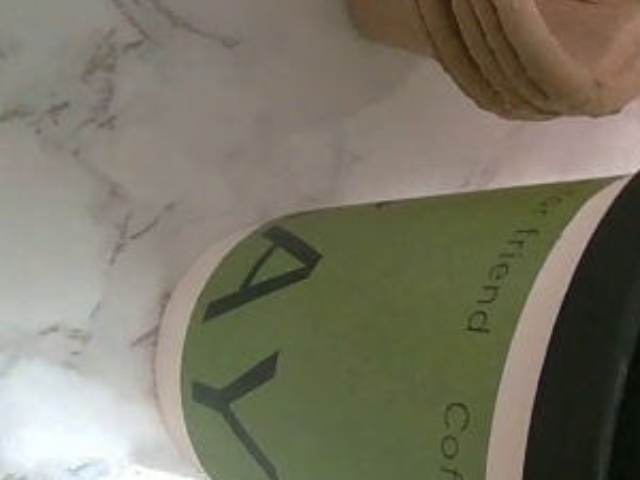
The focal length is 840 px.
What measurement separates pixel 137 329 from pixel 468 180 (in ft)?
0.35

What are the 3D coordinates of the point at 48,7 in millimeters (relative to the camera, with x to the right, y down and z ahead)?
(-47, -41, 159)

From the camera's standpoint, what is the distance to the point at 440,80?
0.748 feet

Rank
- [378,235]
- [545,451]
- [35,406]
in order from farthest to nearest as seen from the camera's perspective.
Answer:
[35,406] → [378,235] → [545,451]

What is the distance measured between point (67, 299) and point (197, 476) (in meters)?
0.05

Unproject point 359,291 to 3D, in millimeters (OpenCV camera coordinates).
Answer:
(6, 8, 130)

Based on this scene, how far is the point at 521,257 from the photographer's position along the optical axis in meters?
0.11

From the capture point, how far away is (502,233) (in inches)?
4.57

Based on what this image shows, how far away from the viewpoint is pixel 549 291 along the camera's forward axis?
101 millimetres

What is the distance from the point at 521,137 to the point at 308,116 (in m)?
0.09

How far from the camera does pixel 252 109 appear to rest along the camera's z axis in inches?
7.42

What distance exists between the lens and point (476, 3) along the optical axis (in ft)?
0.49

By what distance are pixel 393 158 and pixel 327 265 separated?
8.2 cm

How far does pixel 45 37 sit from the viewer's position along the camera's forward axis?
15.9 centimetres

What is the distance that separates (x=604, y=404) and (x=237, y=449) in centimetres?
7.9

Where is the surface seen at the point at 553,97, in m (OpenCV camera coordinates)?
(0.046, -0.028, 0.162)

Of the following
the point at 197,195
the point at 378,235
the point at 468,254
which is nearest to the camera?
the point at 468,254

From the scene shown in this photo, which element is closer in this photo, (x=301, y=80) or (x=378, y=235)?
(x=378, y=235)

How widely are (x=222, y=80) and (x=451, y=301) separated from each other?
0.09 meters

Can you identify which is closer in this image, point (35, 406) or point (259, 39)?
point (35, 406)

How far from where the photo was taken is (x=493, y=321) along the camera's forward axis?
0.344 feet

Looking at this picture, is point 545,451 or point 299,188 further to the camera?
point 299,188

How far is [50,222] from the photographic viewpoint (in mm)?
161
